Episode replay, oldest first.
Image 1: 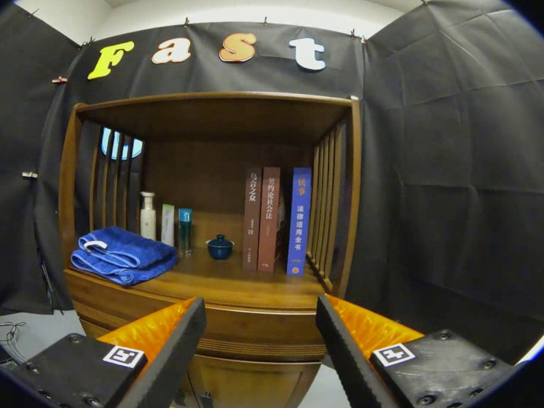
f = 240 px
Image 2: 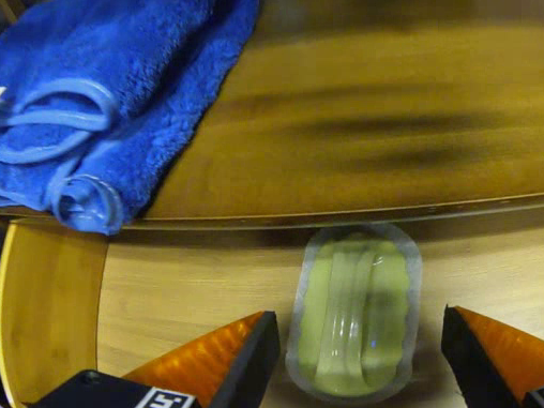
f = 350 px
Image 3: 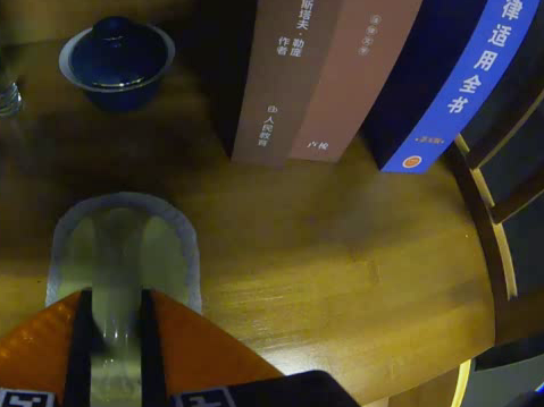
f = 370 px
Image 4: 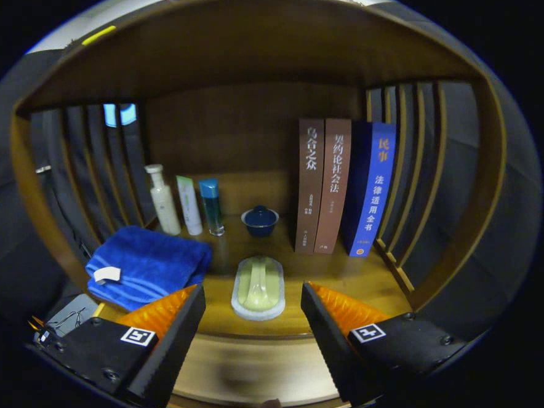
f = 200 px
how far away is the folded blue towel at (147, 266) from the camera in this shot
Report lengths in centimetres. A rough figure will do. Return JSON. {"value_cm": 24}
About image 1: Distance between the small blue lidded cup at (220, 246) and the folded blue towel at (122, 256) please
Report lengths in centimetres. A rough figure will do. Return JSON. {"value_cm": 25}
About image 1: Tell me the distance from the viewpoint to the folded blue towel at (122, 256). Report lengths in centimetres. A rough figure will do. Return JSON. {"value_cm": 39}
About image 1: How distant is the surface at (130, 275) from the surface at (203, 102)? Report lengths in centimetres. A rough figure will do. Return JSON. {"value_cm": 37}
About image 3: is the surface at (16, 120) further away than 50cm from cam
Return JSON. {"value": false}
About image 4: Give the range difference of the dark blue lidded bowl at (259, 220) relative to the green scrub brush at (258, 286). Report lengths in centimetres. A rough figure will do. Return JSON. {"value_cm": 17}
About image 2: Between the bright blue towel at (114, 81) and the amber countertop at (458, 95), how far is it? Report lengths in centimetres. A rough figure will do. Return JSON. {"value_cm": 14}
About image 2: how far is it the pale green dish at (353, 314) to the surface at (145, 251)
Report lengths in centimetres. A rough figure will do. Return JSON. {"value_cm": 19}
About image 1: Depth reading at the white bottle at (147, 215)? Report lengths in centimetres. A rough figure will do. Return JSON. {"value_cm": 59}
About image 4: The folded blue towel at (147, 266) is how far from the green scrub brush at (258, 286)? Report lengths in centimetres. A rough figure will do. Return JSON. {"value_cm": 17}
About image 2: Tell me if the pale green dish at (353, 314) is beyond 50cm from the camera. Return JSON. {"value": false}
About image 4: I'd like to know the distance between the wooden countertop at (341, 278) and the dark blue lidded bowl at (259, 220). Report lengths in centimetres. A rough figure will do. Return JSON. {"value_cm": 20}
